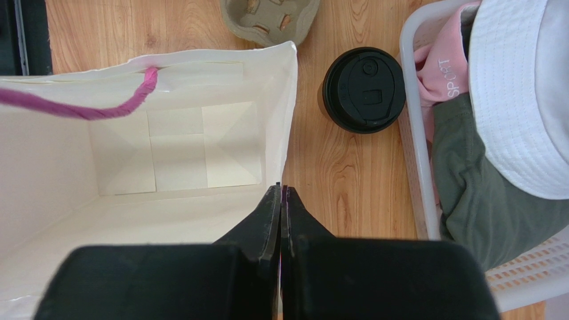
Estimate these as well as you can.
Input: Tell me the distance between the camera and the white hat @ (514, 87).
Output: Approximately 10.2 in
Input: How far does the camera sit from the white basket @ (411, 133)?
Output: Approximately 11.8 in
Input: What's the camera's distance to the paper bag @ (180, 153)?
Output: Approximately 14.4 in
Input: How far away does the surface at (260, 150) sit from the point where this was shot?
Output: Approximately 14.5 in
